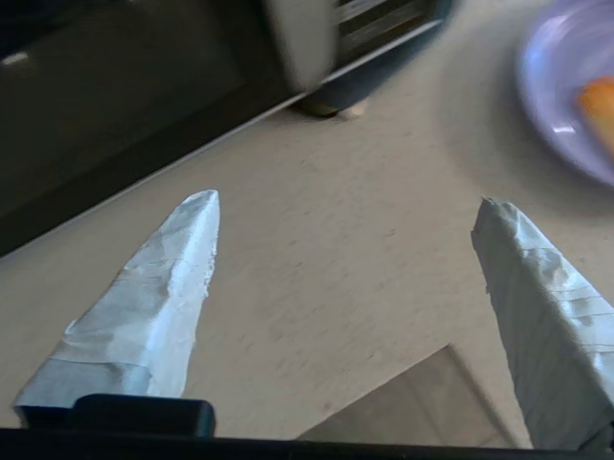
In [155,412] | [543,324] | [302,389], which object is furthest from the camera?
[302,389]

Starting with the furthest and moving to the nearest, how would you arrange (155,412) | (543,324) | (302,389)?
1. (302,389)
2. (543,324)
3. (155,412)

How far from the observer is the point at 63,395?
67 millimetres

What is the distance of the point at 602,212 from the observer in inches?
12.33

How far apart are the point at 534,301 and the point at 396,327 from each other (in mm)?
200

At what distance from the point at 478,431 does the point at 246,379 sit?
159 millimetres

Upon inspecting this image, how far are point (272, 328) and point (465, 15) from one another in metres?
0.31

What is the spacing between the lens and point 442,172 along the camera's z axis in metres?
0.32

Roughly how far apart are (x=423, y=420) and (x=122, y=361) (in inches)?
10.02

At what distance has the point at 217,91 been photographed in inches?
10.63

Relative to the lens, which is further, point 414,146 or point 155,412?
point 414,146

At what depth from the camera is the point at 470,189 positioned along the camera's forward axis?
1.047 feet

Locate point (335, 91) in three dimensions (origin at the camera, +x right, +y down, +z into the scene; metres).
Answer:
(0.022, -0.108, 0.324)

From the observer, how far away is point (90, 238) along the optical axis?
0.32 m

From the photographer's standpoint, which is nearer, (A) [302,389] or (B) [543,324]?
(B) [543,324]

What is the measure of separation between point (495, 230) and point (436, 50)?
294 millimetres

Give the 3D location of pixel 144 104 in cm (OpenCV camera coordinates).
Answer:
(-9.7, -7.5, 24.9)

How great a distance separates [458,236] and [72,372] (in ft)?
0.92

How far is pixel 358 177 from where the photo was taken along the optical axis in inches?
12.54

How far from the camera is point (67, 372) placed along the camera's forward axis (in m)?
0.07

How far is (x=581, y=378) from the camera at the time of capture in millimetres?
76

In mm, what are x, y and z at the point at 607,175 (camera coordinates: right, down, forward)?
(227, -41, 311)
